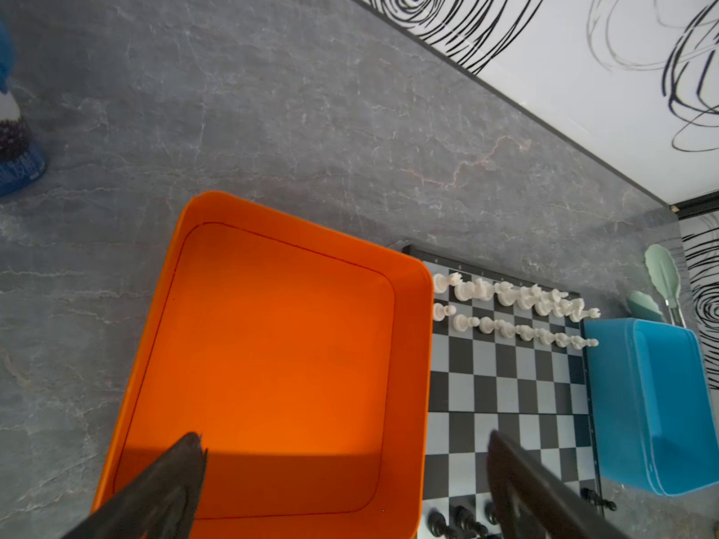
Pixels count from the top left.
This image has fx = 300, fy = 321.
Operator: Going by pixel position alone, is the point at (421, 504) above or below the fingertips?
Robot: In the photo, the point at (421, 504) is below the fingertips.
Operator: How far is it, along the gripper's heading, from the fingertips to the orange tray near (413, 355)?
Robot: The forward distance from the fingertips along the tool axis to the orange tray near (413, 355) is 12.7cm.
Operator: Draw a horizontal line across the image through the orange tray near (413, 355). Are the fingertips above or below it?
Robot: In the image, the fingertips are below the orange tray near (413, 355).
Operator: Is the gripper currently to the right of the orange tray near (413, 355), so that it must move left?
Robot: nope
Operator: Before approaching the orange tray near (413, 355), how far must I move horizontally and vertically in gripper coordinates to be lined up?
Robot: The alignment correction needed for the orange tray near (413, 355) in the end effector's frame is 5.5cm to the right and 7.4cm down.
